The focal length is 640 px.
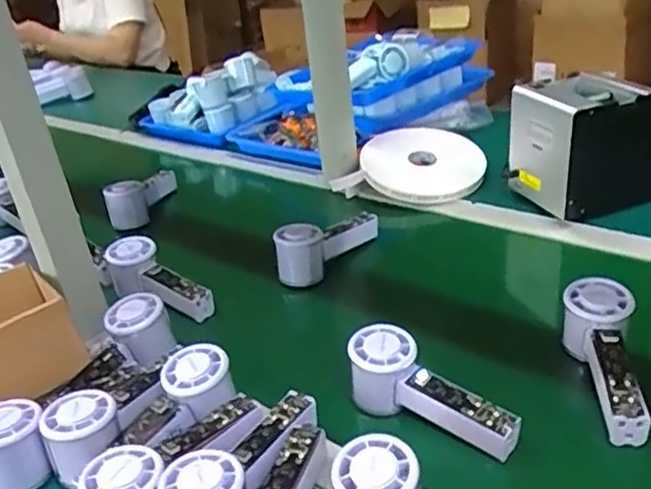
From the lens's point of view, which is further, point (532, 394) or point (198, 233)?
point (198, 233)

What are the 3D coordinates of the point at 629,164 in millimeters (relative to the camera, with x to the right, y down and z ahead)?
(374, -98, 790)

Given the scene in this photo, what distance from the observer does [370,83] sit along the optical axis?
1.06 meters

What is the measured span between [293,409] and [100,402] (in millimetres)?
156

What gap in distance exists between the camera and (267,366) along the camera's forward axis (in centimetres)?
75.5

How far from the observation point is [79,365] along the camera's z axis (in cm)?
59.6

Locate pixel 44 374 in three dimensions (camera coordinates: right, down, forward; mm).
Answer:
(-258, 120, 589)

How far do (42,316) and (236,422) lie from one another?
0.19m

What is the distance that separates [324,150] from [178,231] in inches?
10.93

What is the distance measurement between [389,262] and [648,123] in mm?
358

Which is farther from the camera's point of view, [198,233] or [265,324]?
[198,233]

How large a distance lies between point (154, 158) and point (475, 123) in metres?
0.70

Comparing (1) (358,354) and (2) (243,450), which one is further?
(1) (358,354)

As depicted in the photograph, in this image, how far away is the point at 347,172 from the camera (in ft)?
3.23

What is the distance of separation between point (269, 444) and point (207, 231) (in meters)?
0.61

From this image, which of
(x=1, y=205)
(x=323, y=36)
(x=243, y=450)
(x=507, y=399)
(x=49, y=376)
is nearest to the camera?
(x=243, y=450)

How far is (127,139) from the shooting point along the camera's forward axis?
139.5 centimetres

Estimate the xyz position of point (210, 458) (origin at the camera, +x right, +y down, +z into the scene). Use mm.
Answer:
(-81, 150, 450)

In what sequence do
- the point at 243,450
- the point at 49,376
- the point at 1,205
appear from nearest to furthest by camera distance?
the point at 243,450 < the point at 49,376 < the point at 1,205

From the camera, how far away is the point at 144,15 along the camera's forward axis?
2137 millimetres

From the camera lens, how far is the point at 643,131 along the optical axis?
77.4 centimetres

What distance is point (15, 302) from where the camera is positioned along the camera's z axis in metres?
0.68

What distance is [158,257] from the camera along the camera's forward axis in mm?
759
